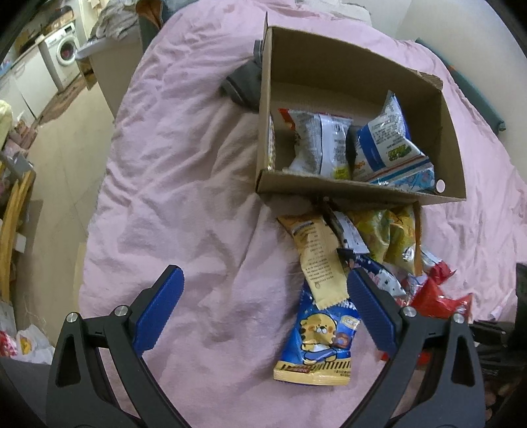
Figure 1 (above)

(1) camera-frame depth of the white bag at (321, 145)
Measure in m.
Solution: around 0.208 m
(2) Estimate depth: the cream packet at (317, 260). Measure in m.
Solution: around 0.171 m
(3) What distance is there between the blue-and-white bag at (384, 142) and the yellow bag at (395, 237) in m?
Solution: around 0.100 m
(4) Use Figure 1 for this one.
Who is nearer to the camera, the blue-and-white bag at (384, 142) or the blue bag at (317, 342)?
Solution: the blue bag
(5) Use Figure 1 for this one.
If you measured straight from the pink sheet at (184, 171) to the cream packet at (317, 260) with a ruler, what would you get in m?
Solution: around 0.176 m
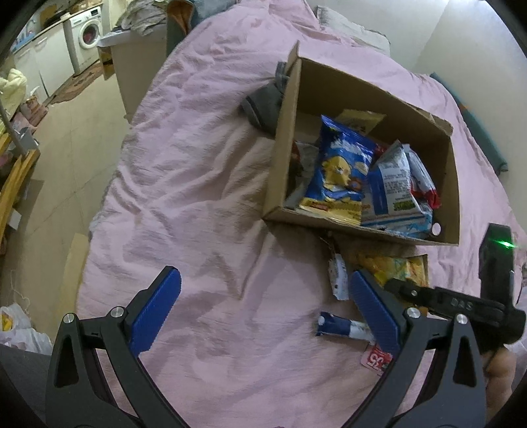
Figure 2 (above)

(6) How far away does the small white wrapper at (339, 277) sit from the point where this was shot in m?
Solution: around 0.206 m
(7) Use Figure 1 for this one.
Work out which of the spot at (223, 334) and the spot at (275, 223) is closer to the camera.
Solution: the spot at (223, 334)
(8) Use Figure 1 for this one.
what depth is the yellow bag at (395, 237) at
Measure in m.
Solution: around 0.174 m
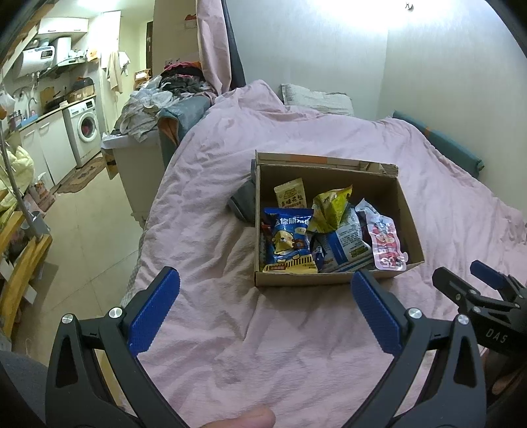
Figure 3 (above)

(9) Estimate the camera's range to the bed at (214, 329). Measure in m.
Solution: around 0.245 m
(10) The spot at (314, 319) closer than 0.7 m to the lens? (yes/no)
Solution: yes
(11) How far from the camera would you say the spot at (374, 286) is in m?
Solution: around 0.084 m
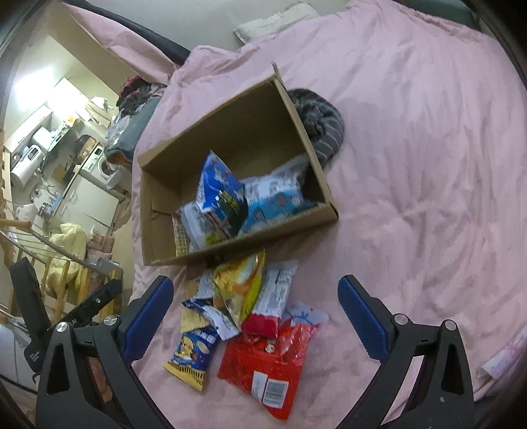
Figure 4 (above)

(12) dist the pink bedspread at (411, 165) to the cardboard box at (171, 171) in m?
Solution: around 0.408 m
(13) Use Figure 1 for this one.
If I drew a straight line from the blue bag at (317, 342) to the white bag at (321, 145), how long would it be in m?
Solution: around 0.196 m
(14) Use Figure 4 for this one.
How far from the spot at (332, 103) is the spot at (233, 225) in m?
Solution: around 0.311 m
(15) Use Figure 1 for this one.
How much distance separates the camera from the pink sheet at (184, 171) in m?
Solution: around 0.225 m
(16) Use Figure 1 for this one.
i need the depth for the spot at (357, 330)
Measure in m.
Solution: around 0.172 m
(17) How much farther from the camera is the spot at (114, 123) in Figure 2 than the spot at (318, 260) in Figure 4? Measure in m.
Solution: 0.634 m
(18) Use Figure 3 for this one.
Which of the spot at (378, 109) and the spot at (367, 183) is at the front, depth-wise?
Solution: the spot at (367, 183)
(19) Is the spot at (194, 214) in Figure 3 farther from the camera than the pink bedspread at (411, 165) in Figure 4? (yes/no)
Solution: yes
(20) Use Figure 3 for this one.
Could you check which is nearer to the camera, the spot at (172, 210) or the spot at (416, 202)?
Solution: the spot at (172, 210)
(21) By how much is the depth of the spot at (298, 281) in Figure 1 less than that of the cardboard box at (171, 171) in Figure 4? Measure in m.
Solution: 0.186 m
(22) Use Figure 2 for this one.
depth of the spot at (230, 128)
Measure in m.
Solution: around 0.293 m
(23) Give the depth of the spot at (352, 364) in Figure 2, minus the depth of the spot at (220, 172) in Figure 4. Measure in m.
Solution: -0.094 m
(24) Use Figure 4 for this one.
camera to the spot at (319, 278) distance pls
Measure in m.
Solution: around 0.223 m
